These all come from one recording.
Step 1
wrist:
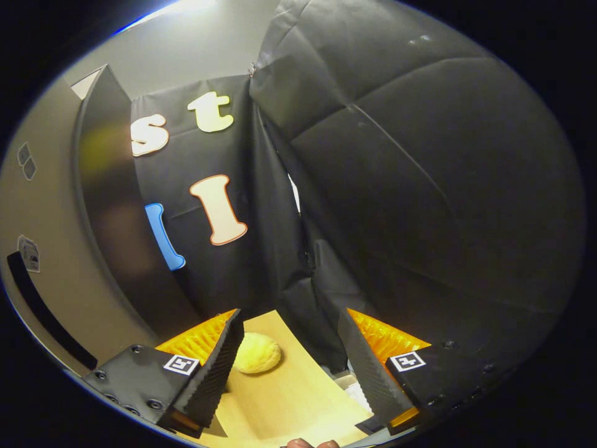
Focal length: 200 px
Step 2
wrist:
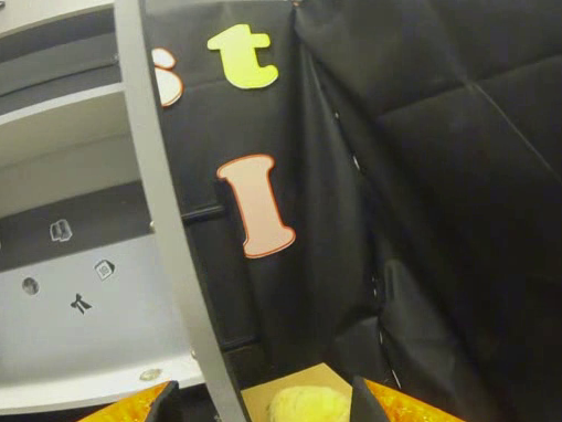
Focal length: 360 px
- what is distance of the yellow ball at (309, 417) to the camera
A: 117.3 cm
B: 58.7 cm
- B
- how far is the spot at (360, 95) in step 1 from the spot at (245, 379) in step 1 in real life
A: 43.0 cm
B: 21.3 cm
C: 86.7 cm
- C
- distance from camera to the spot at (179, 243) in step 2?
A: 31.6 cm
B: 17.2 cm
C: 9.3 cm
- B
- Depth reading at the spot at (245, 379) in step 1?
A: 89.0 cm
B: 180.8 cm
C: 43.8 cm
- C
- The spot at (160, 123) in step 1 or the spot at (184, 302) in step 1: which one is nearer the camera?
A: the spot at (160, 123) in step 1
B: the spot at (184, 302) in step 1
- B
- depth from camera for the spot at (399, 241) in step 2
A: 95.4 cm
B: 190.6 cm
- A
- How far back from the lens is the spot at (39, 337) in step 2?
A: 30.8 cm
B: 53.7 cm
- B
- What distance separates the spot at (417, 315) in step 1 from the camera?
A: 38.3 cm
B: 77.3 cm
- A
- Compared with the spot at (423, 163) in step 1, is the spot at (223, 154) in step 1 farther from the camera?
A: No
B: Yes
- B
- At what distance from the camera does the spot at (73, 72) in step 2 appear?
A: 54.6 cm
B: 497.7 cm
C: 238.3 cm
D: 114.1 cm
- A
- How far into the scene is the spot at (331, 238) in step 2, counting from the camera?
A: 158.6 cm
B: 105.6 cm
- B
